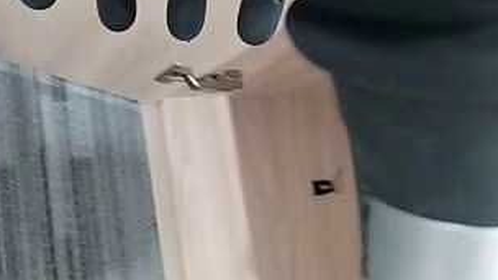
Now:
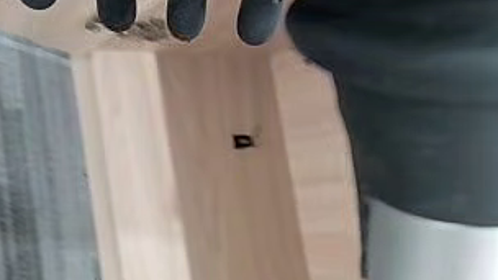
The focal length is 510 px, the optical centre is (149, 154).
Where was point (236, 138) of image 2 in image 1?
[316, 184]
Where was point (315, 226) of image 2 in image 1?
out of view
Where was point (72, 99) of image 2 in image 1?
[142, 145]
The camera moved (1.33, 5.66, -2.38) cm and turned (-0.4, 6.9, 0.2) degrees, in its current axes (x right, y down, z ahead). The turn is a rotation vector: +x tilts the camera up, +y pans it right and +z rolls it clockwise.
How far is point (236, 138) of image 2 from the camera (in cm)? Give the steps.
Match in image 1: (316, 184)
Lens distortion: small
Without the rotation = (316, 184) rotated by (0.4, -6.9, -0.2) degrees = (250, 179)
Parallax in y = 179 - 138 = 41 px
Pixels from centre = 179 - 154 = 25 px
Depth = (focal length * move down - pixels from centre * move ahead) / parallax = (510 * 5.66 - 25 * (-2.38)) / 41 = (2886.6 - (-59.5)) / 41 = 2946.1 / 41 = 71.9 cm
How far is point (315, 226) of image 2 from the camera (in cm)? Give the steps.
Match in image 1: out of view, so can't triangulate
Estimated depth ~ 71.0 cm
